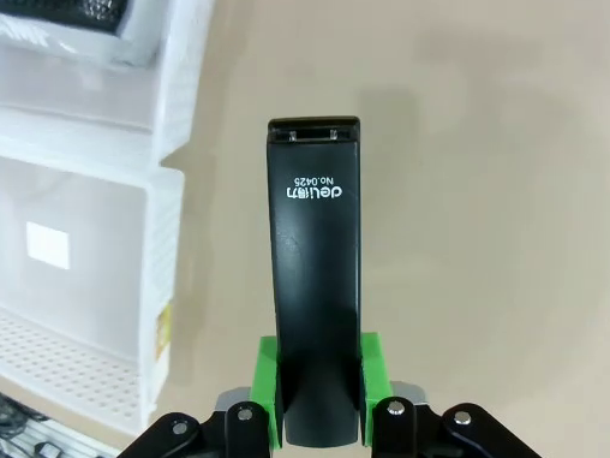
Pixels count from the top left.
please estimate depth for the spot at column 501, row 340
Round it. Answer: It's 32 cm away.
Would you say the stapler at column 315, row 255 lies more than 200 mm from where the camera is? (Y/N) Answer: N
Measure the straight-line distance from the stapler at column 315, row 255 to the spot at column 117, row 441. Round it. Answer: Roughly 43 cm.
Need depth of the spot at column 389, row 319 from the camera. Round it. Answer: About 33 cm from the camera.
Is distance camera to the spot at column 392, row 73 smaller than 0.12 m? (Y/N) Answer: N
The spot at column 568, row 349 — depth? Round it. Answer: 32 cm.
